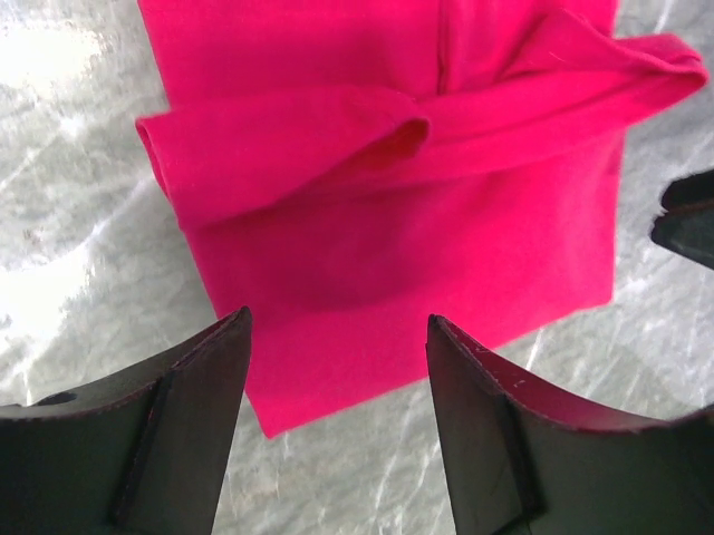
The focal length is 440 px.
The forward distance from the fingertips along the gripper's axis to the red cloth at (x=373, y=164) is 4.0 cm.
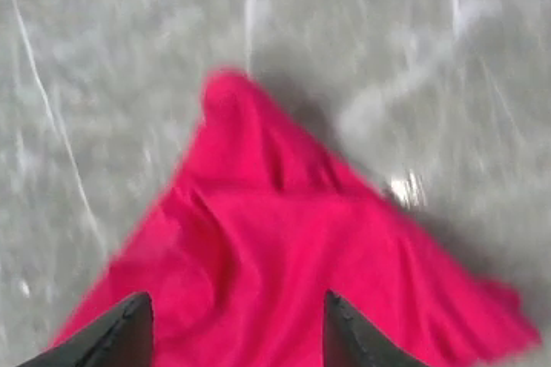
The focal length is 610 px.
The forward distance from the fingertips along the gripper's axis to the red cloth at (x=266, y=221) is 13.8 cm.
